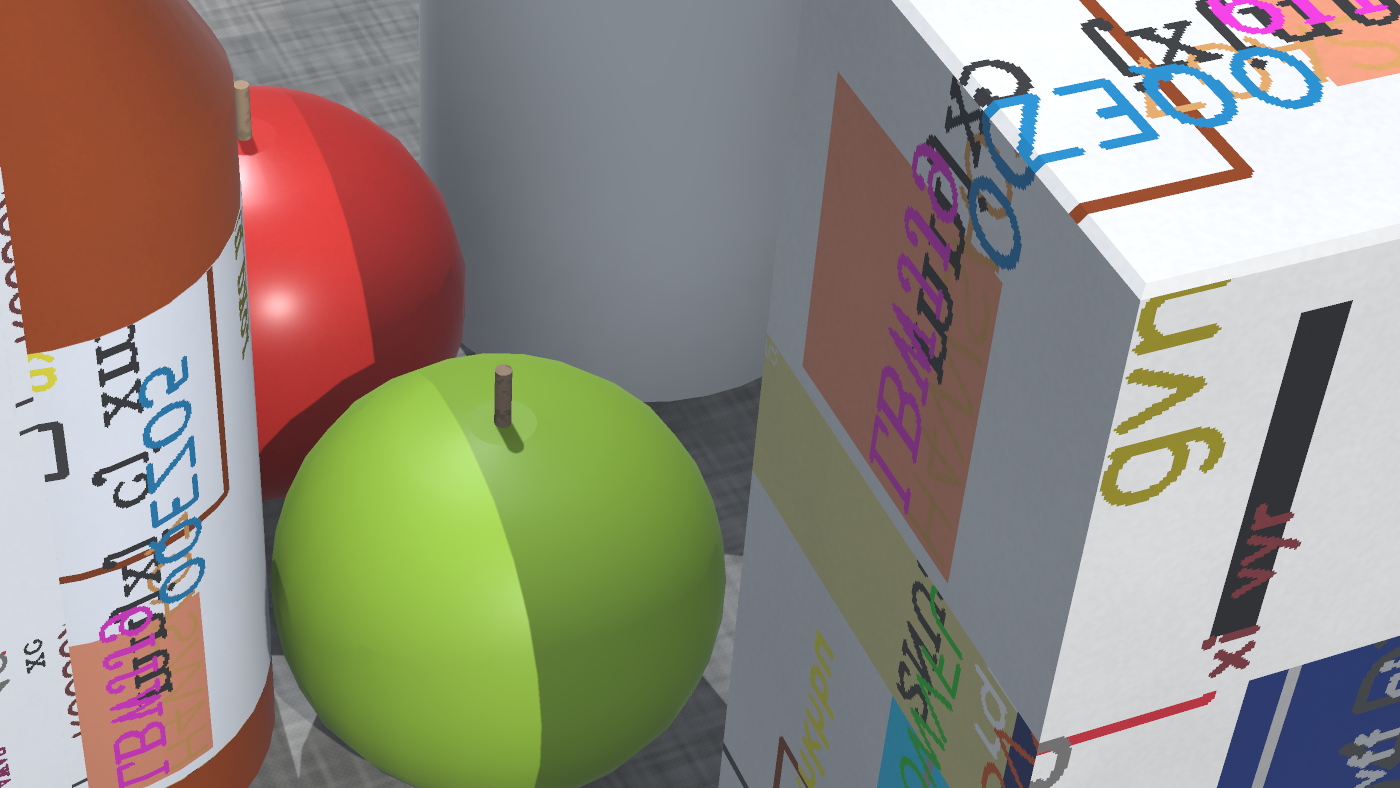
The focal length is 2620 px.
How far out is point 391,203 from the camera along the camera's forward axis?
42.8 centimetres

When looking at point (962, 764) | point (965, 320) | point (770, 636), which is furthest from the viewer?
point (770, 636)

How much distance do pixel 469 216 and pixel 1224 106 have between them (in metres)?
0.276

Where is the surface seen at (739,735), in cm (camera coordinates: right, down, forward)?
(0.4, 3.9, 29.6)

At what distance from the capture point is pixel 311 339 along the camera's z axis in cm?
41.6

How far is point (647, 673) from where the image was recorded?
381mm

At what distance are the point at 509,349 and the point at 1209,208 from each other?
295 mm

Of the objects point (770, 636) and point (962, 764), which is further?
point (770, 636)

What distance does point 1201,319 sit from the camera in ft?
0.637

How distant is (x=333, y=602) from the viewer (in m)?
0.377

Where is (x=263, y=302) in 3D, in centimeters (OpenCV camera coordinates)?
(-6.9, -1.4, 41.3)

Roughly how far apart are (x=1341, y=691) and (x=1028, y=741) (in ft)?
0.107

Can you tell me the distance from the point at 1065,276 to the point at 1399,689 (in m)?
0.066

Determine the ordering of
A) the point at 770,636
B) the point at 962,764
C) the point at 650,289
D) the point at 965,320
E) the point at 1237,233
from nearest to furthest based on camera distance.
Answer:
the point at 1237,233
the point at 965,320
the point at 962,764
the point at 770,636
the point at 650,289

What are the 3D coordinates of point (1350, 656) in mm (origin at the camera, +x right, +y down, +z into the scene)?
(58, 23, 234)

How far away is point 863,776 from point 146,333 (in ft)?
0.402

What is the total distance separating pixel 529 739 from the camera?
37.7 centimetres

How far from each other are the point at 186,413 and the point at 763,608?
0.105m

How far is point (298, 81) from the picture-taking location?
55.2 centimetres

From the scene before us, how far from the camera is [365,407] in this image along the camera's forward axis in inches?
15.46

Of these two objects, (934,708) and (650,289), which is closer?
(934,708)

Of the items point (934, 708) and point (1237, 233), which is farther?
point (934, 708)

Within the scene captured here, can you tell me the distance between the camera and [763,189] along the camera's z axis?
0.459 meters
